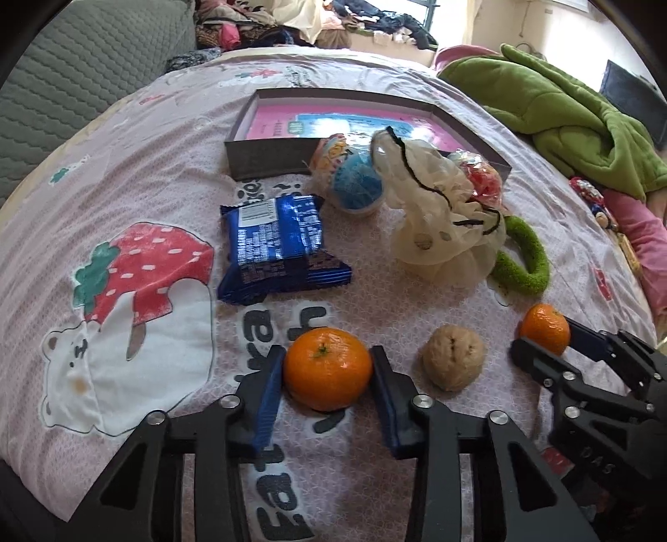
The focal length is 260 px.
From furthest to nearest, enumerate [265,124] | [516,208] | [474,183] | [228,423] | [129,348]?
1. [265,124]
2. [516,208]
3. [474,183]
4. [129,348]
5. [228,423]

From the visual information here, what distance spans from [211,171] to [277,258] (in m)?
0.145

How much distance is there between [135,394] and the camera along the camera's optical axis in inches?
3.67

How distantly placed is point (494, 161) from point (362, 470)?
13.31 inches

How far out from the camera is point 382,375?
9.5cm

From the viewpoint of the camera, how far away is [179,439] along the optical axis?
0.060 metres

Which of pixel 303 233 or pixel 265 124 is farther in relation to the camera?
pixel 265 124

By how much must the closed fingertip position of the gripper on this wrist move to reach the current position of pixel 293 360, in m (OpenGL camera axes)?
(-0.015, 0.004, 0.028)

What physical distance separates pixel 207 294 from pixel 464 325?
0.483 ft

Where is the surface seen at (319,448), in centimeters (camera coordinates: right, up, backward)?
(-0.4, -6.8, -9.2)

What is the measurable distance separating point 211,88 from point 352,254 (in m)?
0.522

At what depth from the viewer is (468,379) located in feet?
0.337

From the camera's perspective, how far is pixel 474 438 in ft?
0.201

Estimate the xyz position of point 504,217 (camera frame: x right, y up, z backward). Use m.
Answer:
(0.135, 0.053, -0.160)

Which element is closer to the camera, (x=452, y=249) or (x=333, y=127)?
(x=452, y=249)

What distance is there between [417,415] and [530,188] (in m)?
0.362

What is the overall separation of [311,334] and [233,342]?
0.042m

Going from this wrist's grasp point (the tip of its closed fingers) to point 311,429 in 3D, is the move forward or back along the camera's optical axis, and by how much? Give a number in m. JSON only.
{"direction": "back", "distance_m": 0.034}

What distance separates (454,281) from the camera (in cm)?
13.5

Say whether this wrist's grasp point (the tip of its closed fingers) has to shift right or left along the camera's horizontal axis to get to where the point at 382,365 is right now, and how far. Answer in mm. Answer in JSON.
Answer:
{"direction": "right", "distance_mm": 22}

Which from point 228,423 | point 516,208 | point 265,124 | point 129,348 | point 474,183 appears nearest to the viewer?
point 228,423

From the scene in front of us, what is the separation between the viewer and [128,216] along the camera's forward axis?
0.159 metres

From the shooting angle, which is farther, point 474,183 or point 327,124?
point 327,124

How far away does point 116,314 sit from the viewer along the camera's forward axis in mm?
112

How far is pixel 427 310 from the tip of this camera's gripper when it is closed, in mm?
61

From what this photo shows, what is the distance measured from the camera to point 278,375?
0.098 meters

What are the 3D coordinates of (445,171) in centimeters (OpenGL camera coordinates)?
(7.3, 7.2, -13.8)
